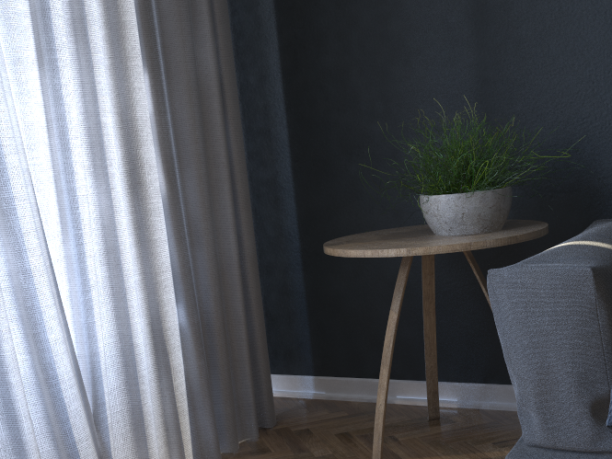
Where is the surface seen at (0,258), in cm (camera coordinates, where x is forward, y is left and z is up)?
(173, 65, -6)

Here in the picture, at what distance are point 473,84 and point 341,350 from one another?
0.99 metres

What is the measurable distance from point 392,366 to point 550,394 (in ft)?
3.91

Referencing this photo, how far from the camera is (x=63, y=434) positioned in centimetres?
177

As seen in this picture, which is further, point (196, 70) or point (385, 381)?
point (196, 70)

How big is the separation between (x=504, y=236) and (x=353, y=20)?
3.38 ft

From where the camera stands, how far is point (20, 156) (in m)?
1.79

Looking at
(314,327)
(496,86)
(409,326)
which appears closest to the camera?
(496,86)

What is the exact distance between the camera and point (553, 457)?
1562 mm

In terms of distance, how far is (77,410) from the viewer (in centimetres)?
181

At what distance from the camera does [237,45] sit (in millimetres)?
2878

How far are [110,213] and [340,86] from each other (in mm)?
1007

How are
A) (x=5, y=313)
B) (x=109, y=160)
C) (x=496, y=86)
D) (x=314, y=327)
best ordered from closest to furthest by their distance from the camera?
(x=5, y=313) → (x=109, y=160) → (x=496, y=86) → (x=314, y=327)

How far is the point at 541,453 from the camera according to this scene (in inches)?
62.5

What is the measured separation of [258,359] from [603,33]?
1.38 meters

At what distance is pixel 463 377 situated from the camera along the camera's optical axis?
8.60 ft

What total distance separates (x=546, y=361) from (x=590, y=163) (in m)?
0.98

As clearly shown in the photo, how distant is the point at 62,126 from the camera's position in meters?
1.88

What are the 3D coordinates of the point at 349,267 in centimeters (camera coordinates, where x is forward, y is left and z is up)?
(277, -15, -13)

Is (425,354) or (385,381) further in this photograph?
(425,354)

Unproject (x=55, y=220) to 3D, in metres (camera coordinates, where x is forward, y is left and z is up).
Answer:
(1.90, 0.59, 0.02)

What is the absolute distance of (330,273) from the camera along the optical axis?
2809 millimetres

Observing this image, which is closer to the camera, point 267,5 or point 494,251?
point 494,251
